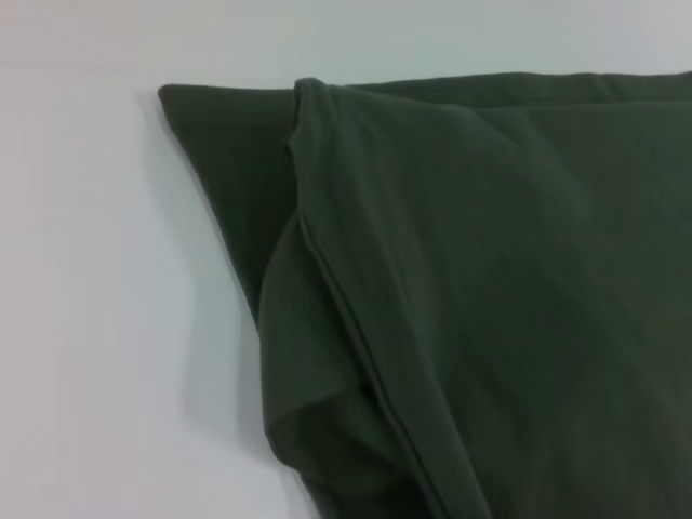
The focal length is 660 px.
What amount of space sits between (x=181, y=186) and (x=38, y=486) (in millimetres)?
118

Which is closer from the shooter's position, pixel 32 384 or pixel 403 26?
pixel 32 384

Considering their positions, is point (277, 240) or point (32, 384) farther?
point (277, 240)

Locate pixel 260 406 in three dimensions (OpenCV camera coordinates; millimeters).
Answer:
(-26, 48, 219)

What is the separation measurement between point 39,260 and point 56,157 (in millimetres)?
44

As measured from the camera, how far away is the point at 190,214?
250 mm

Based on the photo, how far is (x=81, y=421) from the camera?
20.0 centimetres

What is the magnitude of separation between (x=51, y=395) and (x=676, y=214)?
11.47 inches

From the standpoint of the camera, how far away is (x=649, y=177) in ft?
1.120

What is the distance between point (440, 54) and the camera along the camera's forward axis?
348 mm

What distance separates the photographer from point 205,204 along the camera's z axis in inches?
10.07

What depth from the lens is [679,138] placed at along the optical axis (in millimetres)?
363

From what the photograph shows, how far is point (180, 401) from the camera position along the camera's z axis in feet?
0.694

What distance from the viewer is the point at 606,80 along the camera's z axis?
37.8 cm

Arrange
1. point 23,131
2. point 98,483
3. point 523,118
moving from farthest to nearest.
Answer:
point 523,118
point 23,131
point 98,483

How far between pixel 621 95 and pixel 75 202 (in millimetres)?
297

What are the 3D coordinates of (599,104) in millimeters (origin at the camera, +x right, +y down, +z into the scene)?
(142, -87, 362)
